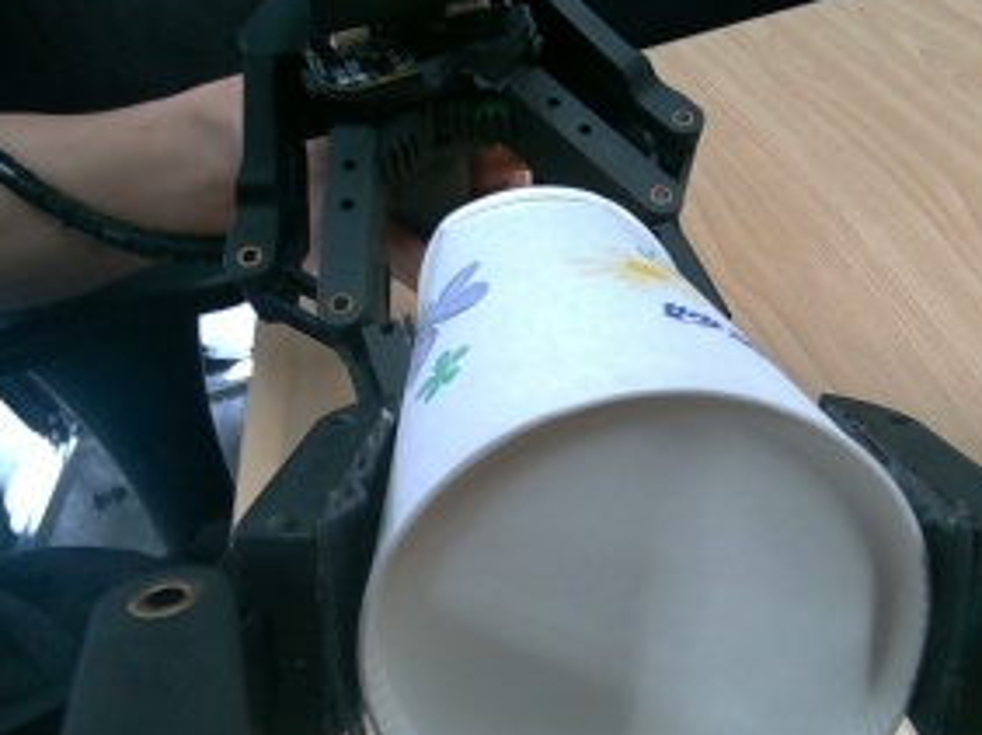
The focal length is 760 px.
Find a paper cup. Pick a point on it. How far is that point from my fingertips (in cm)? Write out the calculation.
Where the fingertips would meet: at (601, 451), depth ≈ 11.2 cm
Paper cup: at (649, 593), depth ≈ 7.2 cm
Forward = object depth − fingertip depth = 7.2 − 11.2 = -4.0 cm
Right of the fingertips ≈ 0.1 cm
Down from the fingertips ≈ 1.1 cm
Total distance = √(forward² + right² + down²) = √((-4.0)² + 0.1² + 1.1²) = 4.1 cm
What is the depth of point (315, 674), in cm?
7.1
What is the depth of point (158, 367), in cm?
45.3
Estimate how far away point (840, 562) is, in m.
0.07
